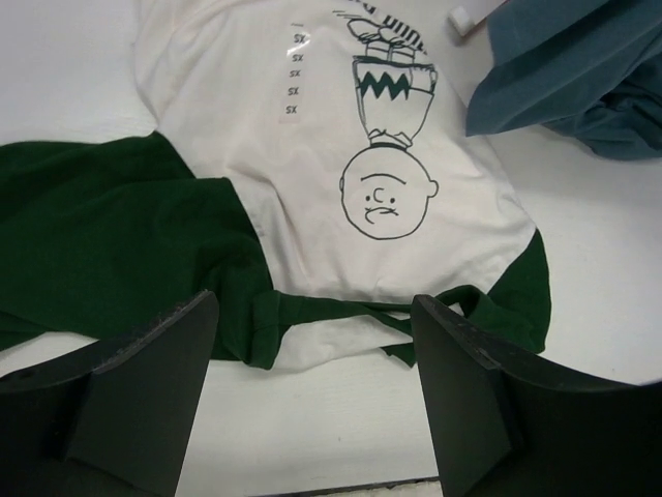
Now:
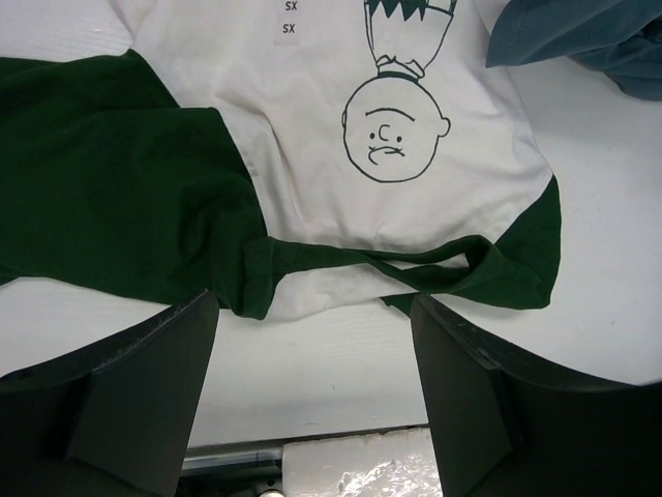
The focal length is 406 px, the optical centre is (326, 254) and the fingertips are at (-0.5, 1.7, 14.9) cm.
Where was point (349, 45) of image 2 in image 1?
[344, 121]
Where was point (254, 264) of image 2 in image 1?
[262, 316]
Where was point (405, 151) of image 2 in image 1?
[399, 211]
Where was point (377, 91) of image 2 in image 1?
[370, 159]
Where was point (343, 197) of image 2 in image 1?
[343, 253]
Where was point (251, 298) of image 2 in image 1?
[259, 348]
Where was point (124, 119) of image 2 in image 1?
[147, 189]
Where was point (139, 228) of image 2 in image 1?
[156, 285]
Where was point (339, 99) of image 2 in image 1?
[337, 167]
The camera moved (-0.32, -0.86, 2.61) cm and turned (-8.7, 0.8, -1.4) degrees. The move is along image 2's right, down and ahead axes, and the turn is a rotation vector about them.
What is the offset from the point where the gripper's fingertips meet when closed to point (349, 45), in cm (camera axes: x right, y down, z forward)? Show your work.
Same point in image 1: (344, 121)
Lens distortion: small
Without the rotation = (344, 121) rotated by (8.7, -0.8, 1.4) degrees = (344, 49)
Disparity in x = 344 − 349 = -5 px, too small to triangulate
Depth by eye ≈ 31.5 cm
Right of the camera ≈ 1.8 cm
Down from the camera ≈ -16.4 cm
Offset = (right, down, depth) − fingertips = (1.8, -16.4, 31.5) − (-0.5, 1.7, 14.9) = (2.3, -18.1, 16.6) cm
If I closed now, would that point be between the fingertips? no
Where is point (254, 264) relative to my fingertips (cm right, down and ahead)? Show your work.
Same point in image 1: (262, 316)
Lens distortion: small
Without the rotation = (262, 316) rotated by (8.7, -0.8, 1.4) degrees = (256, 252)
Disparity in y = 252 − 264 = -12 px
Pixels from centre = 252 − 254 = -2 px
Depth = (focal length × move down − pixels from centre × move ahead) ÷ disparity = (406 × (-0.86) − (-2) × 2.61) ÷ (-12) = (-349.16 − (-5.22)) ÷ (-12) = -343.94 ÷ (-12) = 28.7 cm
Right of the camera = (x − centre x) × depth ÷ focal length = (254 − 326) × 28.7 ÷ 406 = -5.1 cm
Down from the camera = (y − centre y) × depth ÷ focal length = (264 − 254) × 28.7 ÷ 406 = 0.7 cm
Offset = (right, down, depth) − fingertips = (-5.1, 0.7, 28.7) − (-0.5, 1.7, 14.9) = (-4.6, -1.0, 13.8) cm
If I closed now, would that point be between the fingertips? no
